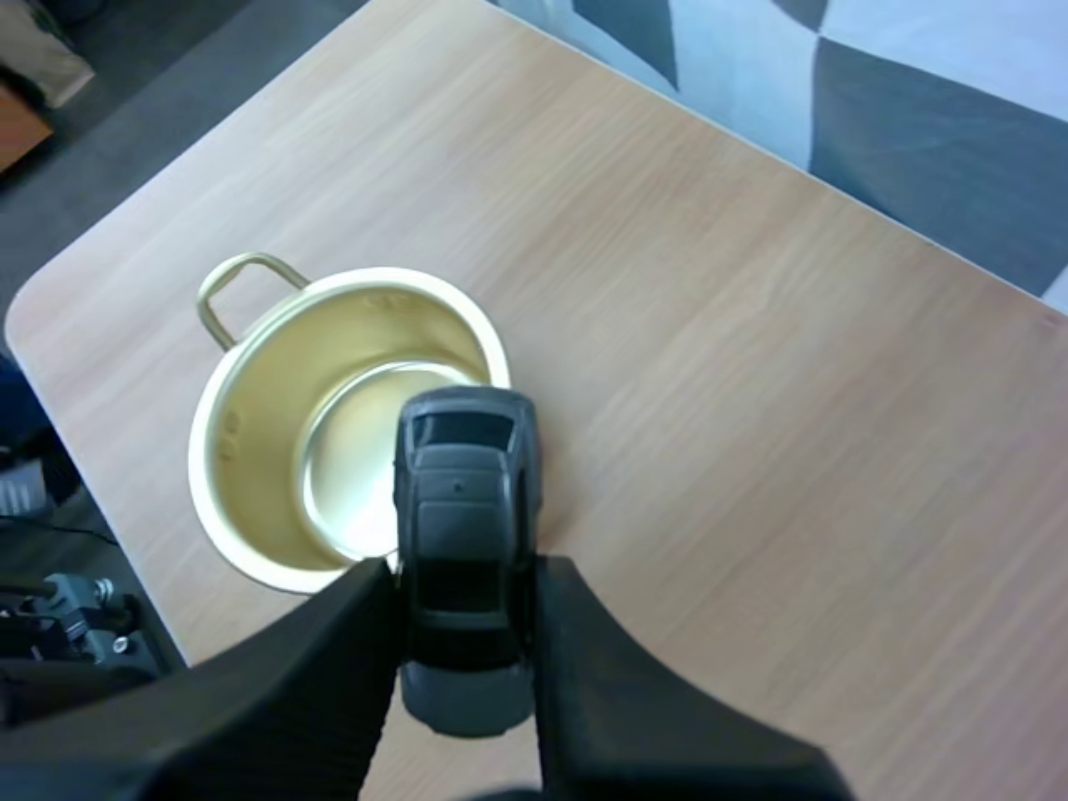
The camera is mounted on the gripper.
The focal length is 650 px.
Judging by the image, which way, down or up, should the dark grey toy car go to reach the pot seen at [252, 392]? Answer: Up.
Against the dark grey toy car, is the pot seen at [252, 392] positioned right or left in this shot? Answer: Left.
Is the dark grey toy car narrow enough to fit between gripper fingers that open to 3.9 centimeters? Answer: Yes.
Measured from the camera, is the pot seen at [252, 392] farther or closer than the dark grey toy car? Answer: Farther.
